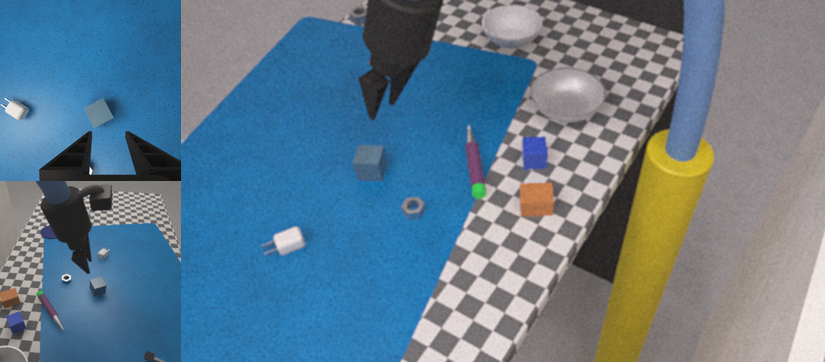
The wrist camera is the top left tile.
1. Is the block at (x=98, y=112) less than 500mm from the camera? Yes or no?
yes
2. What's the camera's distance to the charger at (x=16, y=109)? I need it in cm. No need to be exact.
about 27cm
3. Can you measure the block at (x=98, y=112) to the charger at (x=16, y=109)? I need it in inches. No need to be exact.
about 6in
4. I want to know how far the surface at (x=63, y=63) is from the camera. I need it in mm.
about 296mm
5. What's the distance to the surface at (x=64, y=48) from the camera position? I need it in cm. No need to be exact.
about 30cm
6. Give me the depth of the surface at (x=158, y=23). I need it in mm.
about 276mm
